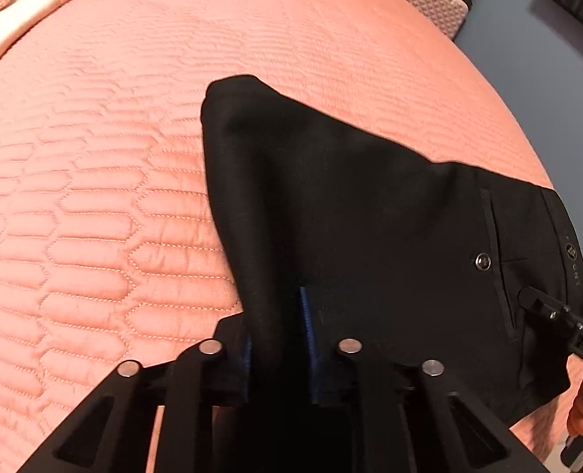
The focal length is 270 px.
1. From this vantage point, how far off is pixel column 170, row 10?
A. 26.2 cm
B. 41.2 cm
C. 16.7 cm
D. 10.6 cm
A
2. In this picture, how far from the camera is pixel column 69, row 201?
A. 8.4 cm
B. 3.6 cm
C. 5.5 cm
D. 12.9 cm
D
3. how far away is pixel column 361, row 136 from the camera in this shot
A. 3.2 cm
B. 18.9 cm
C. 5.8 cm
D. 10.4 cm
B
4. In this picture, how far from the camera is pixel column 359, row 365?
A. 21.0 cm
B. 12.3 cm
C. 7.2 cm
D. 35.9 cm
C
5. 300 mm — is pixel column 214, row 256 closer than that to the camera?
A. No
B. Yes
B
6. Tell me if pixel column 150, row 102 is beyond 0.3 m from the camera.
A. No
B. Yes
A
